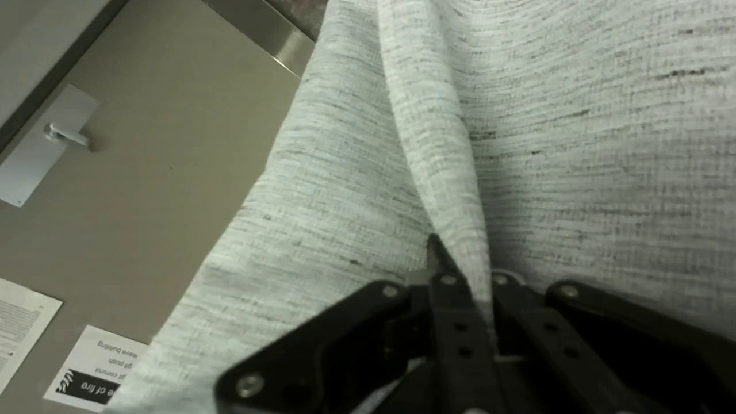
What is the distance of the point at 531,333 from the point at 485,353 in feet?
0.046

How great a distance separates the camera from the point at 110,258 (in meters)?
1.397

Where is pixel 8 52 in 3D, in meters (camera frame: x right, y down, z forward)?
(-1.031, -0.446, 1.204)

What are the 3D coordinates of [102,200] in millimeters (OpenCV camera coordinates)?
(-891, -24, 1408)

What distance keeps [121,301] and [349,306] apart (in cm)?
154.6

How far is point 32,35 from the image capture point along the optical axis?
1.252 meters

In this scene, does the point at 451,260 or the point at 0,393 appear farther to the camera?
the point at 0,393

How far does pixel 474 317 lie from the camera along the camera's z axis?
0.101 m

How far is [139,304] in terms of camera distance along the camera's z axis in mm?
1417

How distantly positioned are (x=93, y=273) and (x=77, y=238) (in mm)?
123

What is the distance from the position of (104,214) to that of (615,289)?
159.7cm

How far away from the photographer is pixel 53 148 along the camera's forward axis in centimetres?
136.3

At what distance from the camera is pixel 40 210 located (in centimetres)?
132.9

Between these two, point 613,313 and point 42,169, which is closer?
point 613,313

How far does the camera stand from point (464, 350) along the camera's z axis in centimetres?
9.0

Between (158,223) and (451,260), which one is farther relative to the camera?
(158,223)

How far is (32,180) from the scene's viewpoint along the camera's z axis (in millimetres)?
1325

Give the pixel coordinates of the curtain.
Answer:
(575, 144)
